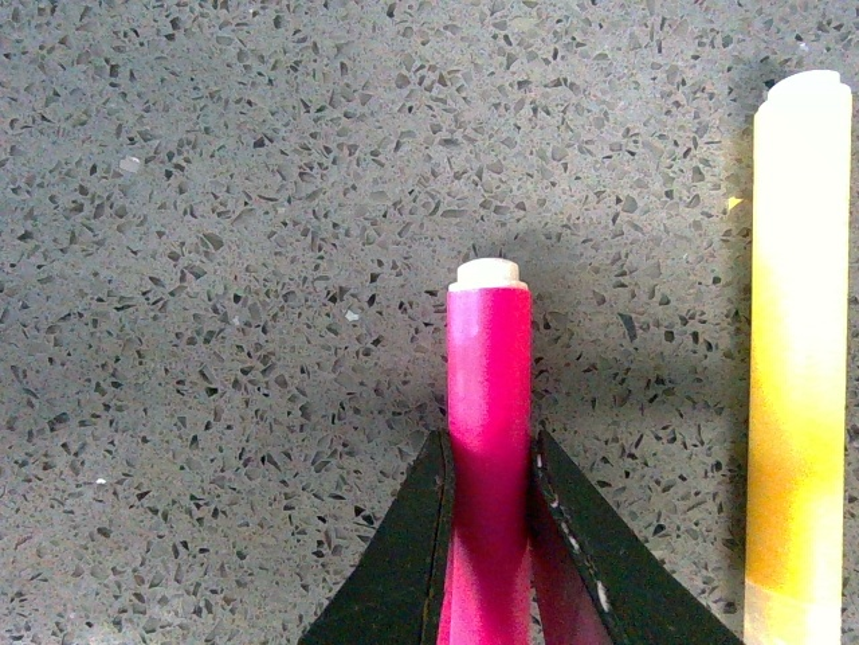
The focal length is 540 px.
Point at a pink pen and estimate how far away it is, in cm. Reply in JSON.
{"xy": [487, 590], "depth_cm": 8.8}
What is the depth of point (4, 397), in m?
0.104
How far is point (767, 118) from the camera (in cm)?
9.3
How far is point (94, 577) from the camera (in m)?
0.102
